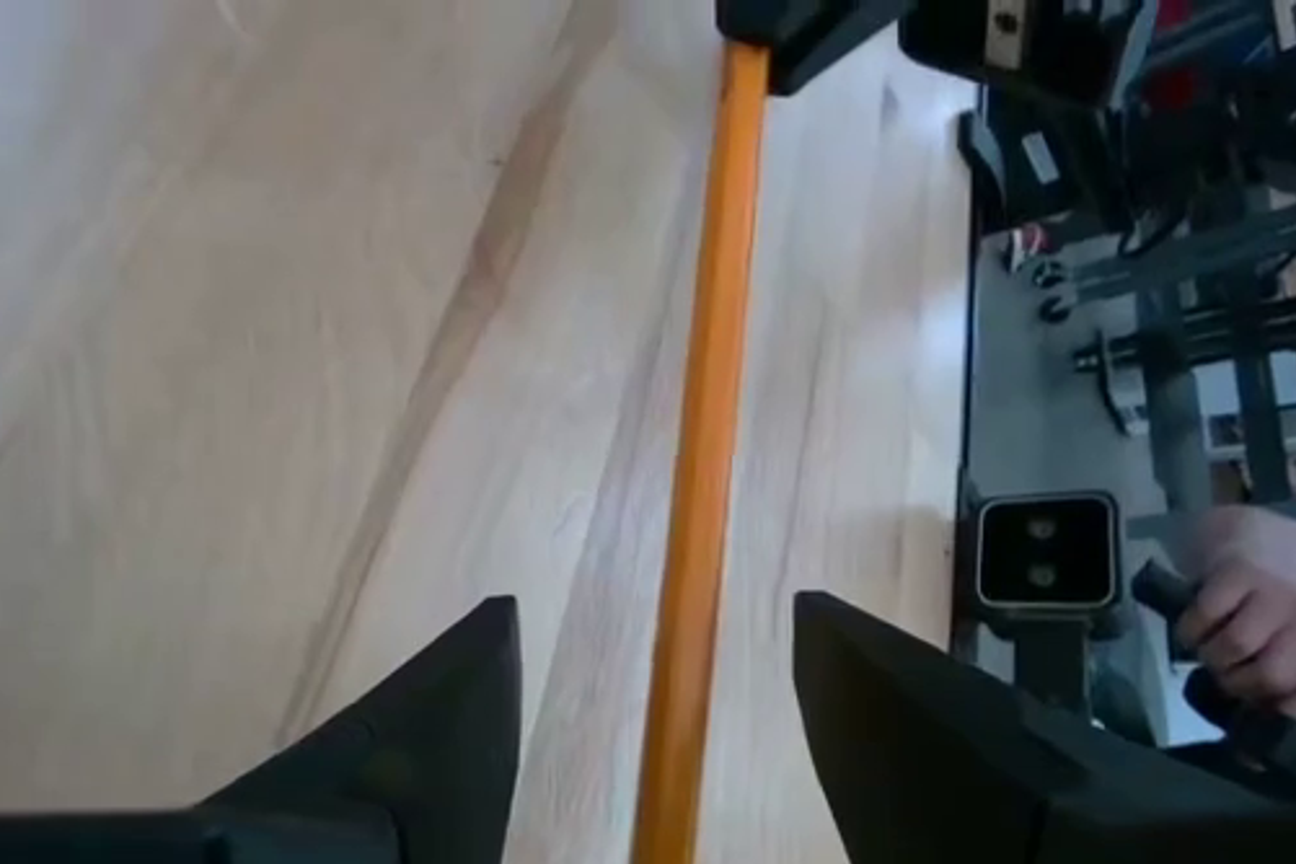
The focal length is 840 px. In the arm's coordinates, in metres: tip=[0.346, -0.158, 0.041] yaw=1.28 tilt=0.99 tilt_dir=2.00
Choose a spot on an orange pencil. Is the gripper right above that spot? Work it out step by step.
Orange pencil: pixel (684, 650)
Spot straight below the gripper: (440, 630)
Offset right in the image ≈ -0.008 m (measured in the arm's xy plane; from this camera angle, the point appears right of the landing spot)
Offset up in the image ≈ -0.004 m
Image right, in the arm's axes = (cos(yaw), sin(yaw)) = (cos(1.28), sin(1.28)) = (0.287, 0.958)
Image up, in the arm's axes = (-sin(yaw), cos(yaw)) = (-0.958, 0.287)
Move = offset right × image right + offset up × image up = -0.008 × (0.287, 0.958) + (-0.004) × (-0.958, 0.287) = (0.002, -0.009) m
Target = tip + move = (0.346, -0.158) + (0.002, -0.009) = (0.348, -0.167) m
Length of the move = √(0.002² + (-0.009)²) = 0.009 m
Lined up (within 0.02 m)? 0.009 < 0.02, so yes
